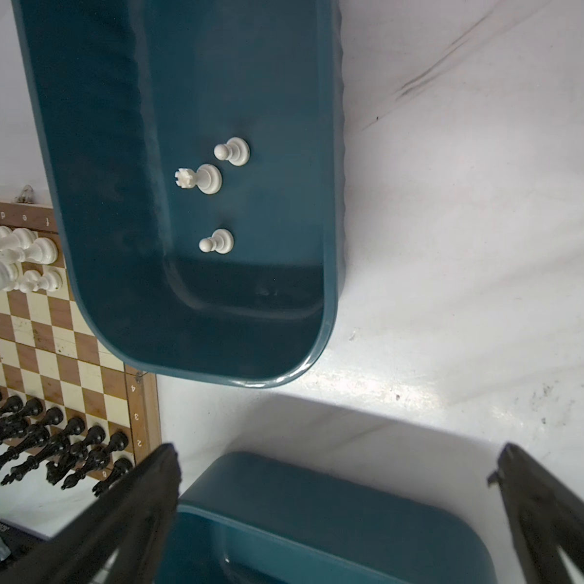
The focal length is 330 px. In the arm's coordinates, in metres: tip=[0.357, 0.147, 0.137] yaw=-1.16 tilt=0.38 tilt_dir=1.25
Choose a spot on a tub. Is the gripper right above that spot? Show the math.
Tub: pixel (209, 334)
Going straight down, the gripper lands at: (387, 318)
Error right in the image ~ -0.115 m
Error up in the image ~ -0.012 m
Image right, in the arm's axes = (cos(yaw), sin(yaw)) = (cos(-1.16), sin(-1.16)) = (0.399, -0.917)
Image up, in the arm's axes = (-sin(yaw), cos(yaw)) = (0.917, 0.399)
Move = error right * image right + error up * image up = -0.115 * (0.399, -0.917) + (-0.012) * (0.917, 0.399) = (-0.057, 0.101) m
Goal = tip + move = (0.357, 0.147) + (-0.057, 0.101) = (0.300, 0.248) m
Distance to move = sqrt((-0.057)**2 + 0.101**2) = 0.116 m
Lined up (within 0.02 m)? 0.116 >= 0.02, so no
